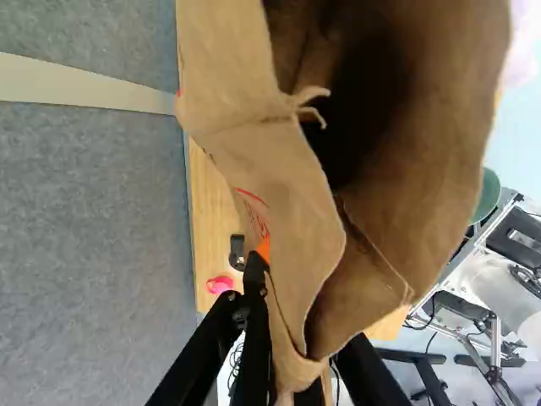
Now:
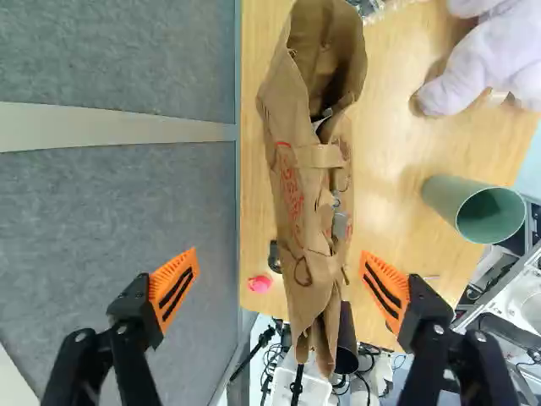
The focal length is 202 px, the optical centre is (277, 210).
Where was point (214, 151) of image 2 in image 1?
[151, 127]
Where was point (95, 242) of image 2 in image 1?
out of view
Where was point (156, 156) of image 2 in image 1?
[52, 122]
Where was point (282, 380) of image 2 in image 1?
hidden
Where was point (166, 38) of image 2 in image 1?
out of view
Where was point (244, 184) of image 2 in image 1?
[195, 170]
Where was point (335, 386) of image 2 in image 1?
hidden
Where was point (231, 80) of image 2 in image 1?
[171, 38]
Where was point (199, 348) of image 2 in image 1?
[147, 369]
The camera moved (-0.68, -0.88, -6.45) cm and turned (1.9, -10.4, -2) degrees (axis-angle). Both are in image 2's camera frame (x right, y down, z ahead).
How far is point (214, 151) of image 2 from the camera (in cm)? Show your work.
Match in image 1: (151, 127)
Lens distortion: small
Corrected for the turn = (151, 127) rotated by (-1.9, 10.4, 2) degrees = (201, 138)
Shift in x = 201 - 214 = -13 px
Pixels from centre = 201 - 277 = -76 px
Depth = (focal length * move right - pixels from centre * move ahead) / shift = (202 * (-0.68) - (-76) * (-6.45)) / (-13) = (-137.36 - 490.2) / (-13) = -627.56 / (-13) = 48.3 cm
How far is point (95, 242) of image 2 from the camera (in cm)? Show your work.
Match in image 1: out of view, so can't triangulate
Depth by eye: about 25.1 cm
